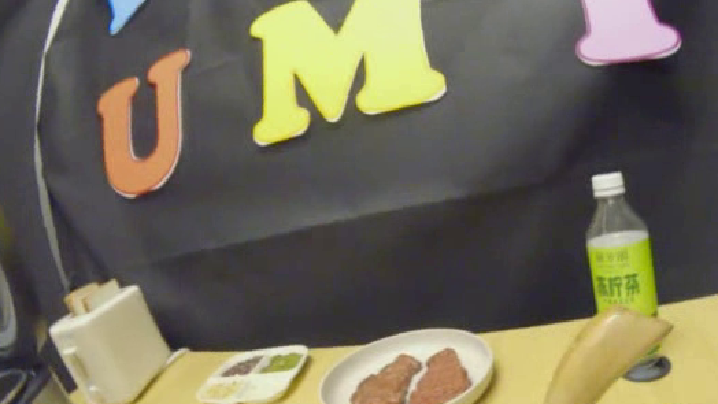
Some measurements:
Which one is closer to the lens, point (504,252) or point (291,323), in this image? Answer: Pretty sure it's point (504,252).
Which one is closer to the lens, point (537,232) or point (298,219), in this image? Answer: Pretty sure it's point (537,232).
Based on this photo, what's the distance between point (672,141) and point (298,219)? Answer: Estimated: 24.7in.
distance from point (504,252) to point (477,204)? Answer: 3.7in or so.
